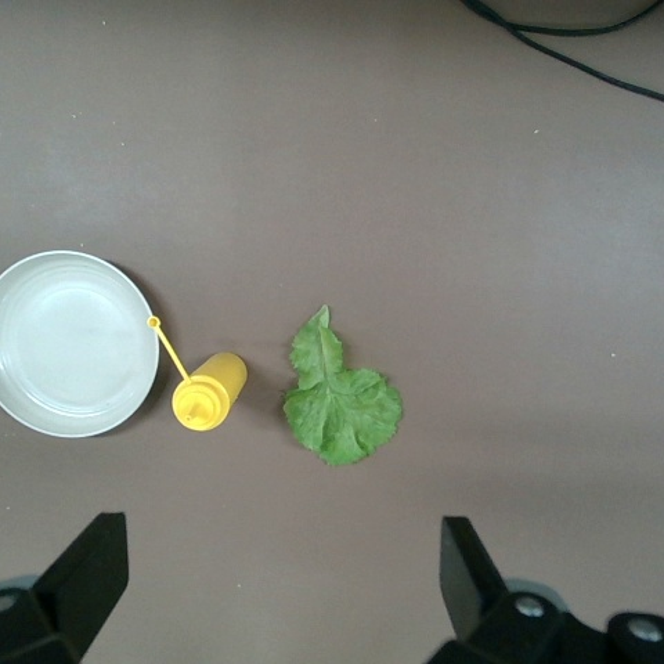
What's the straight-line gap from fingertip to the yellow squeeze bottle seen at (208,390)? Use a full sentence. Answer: Measured at the fingertips, my distance to the yellow squeeze bottle seen at (208,390) is 277 mm.
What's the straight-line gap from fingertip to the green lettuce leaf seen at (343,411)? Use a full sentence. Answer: Measured at the fingertips, my distance to the green lettuce leaf seen at (343,411) is 403 mm.
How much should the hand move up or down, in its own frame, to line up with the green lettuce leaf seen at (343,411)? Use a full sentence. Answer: For the arm to point straight at the green lettuce leaf seen at (343,411), its up/down shift in the gripper's own frame is 68 mm down.
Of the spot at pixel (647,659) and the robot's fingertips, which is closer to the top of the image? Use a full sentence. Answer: The robot's fingertips are nearer the top of the image than the spot at pixel (647,659).
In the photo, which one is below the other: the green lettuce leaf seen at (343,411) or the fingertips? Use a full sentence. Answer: The fingertips appear below the green lettuce leaf seen at (343,411) in the photo.
